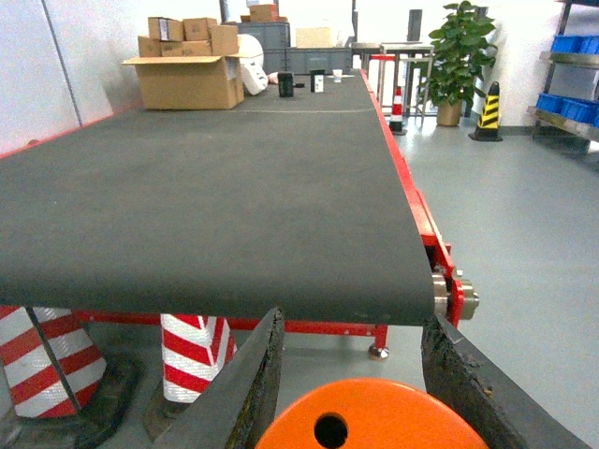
[request] I want to know how far point column 16, row 143 is from the camera. Round it. Tell me briefly.
[reply] 52 in or so.
[request] Camera distance of point column 289, row 151? Round it. Tell me briefly.
[reply] It's 47 in away.
[request] Say the depth of point column 176, row 217. Round it. Tell me briefly.
[reply] 31 in or so.
